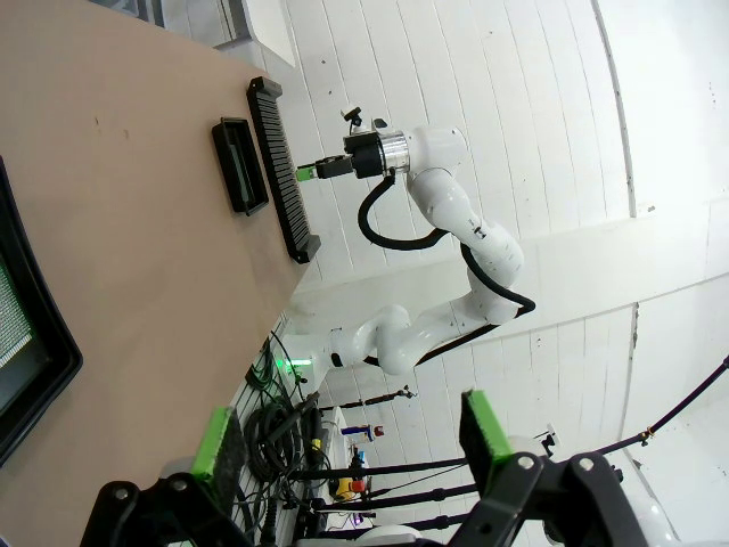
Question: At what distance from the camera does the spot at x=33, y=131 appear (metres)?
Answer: 0.28 m.

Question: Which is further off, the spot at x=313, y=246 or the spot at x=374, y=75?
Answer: The spot at x=374, y=75.

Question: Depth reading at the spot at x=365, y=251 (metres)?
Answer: 2.27 m.

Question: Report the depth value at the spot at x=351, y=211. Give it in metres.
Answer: 2.21 m.

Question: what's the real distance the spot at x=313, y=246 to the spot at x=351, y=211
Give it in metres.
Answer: 1.14 m.

